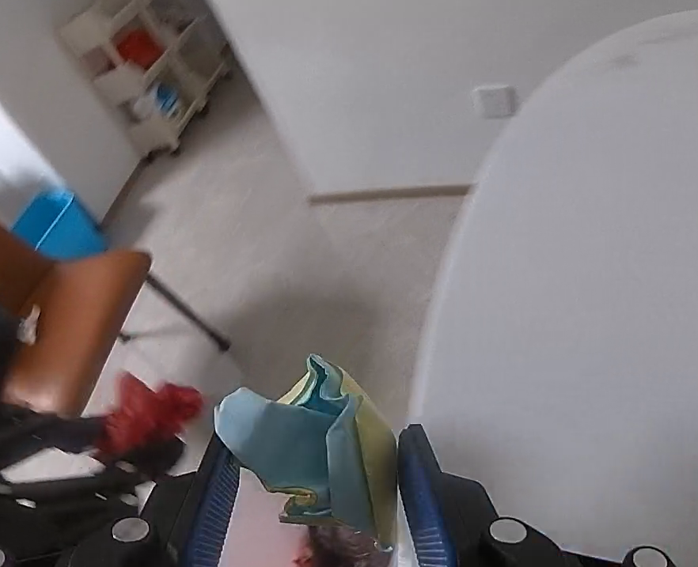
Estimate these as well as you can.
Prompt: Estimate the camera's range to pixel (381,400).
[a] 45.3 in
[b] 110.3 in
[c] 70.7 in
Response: a

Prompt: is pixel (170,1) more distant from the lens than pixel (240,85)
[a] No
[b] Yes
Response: a

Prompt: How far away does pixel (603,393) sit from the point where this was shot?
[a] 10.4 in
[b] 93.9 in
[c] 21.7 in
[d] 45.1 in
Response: a

